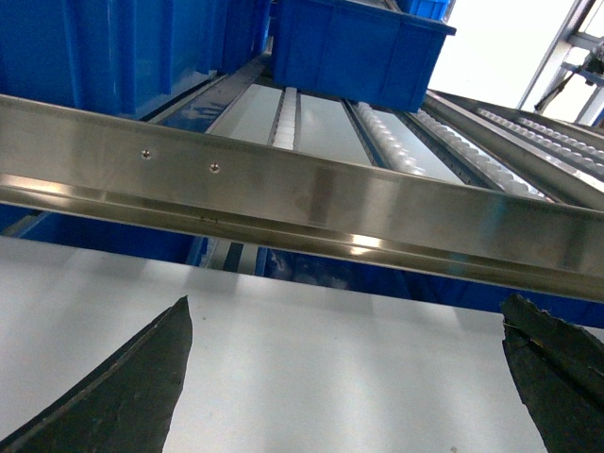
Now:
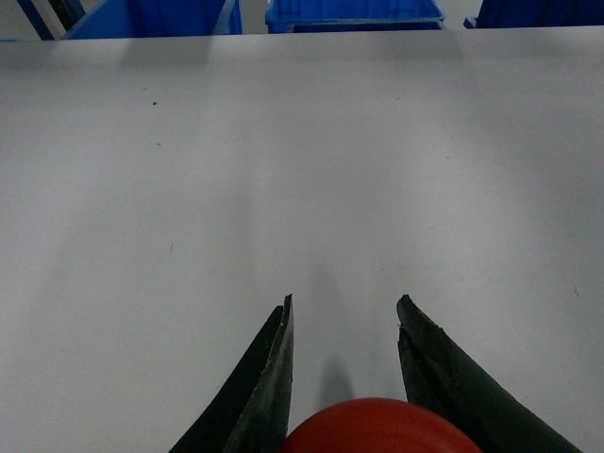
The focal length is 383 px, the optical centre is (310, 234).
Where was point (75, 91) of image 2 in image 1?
[160, 303]
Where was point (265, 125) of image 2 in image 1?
[268, 348]
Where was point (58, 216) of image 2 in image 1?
hidden
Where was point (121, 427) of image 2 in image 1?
out of view
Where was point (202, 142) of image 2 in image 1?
[233, 354]
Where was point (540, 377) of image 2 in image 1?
out of view
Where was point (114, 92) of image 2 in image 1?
hidden
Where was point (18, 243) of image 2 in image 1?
hidden
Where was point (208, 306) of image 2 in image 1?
out of view
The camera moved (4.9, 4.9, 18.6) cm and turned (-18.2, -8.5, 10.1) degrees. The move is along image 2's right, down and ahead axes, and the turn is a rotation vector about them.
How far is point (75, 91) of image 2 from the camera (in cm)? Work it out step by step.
Same point in image 1: (160, 303)
Lens distortion: small
With the camera's turn undone = (160, 303) rotated by (18.2, 8.5, -10.1) degrees = (227, 199)
Shift in x = 227 - 75 = 152 px
Pixels from centre = 227 - 310 = -83 px
Depth = (focal length * move right - pixels from centre * move ahead) / shift = (383 * 4.9 - (-83) * 18.6) / 152 = (1876.7 - (-1543.8)) / 152 = 3420.5 / 152 = 22.5 cm
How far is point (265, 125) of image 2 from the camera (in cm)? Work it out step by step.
Same point in image 1: (268, 348)
Lens distortion: small
With the camera's turn undone = (268, 348) rotated by (18.2, 8.5, -10.1) degrees = (335, 224)
Shift in y = 224 - 125 = 99 px
Pixels from centre = 224 - 234 = -10 px
Depth = (focal length * move down - pixels from centre * move ahead) / shift = (383 * 4.9 - (-10) * 18.6) / 99 = (1876.7 - (-186)) / 99 = 2062.7 / 99 = 20.8 cm
